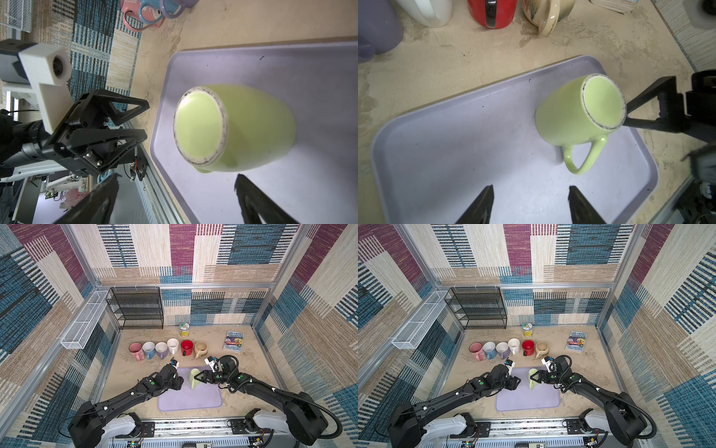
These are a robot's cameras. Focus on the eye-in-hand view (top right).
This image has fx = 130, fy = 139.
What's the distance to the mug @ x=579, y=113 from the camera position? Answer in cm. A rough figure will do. It's roughly 13 cm from the lens.
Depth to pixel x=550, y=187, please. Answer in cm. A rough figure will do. About 20 cm from the camera.
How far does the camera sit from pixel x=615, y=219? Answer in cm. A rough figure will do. Maybe 22 cm.
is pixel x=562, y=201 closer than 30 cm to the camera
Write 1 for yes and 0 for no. 1
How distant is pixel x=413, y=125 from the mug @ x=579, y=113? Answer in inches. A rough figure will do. I'd say 8 in.
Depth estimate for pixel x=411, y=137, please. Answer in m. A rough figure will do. The depth is 0.16 m.
